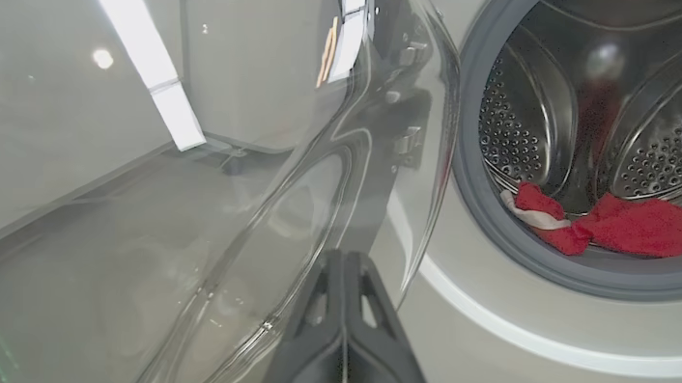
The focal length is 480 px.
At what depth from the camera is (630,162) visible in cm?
61.2

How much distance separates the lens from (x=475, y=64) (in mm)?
377

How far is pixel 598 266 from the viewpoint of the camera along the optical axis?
0.42 m

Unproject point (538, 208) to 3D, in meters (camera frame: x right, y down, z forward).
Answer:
(0.195, 0.018, 0.465)

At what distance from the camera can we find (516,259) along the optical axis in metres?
0.44

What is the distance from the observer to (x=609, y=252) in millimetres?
455

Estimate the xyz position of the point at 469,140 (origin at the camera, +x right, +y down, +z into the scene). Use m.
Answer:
(0.111, -0.044, 0.405)

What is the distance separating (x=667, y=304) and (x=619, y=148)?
0.28m

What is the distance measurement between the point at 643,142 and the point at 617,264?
265 mm

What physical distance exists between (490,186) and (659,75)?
328 millimetres

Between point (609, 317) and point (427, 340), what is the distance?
17.3cm

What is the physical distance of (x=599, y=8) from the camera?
0.56 meters

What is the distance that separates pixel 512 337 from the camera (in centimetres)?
45.8

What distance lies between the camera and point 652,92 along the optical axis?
1.901ft

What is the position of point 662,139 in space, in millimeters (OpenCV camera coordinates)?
(412, -67, 592)

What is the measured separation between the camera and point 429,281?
0.46 m
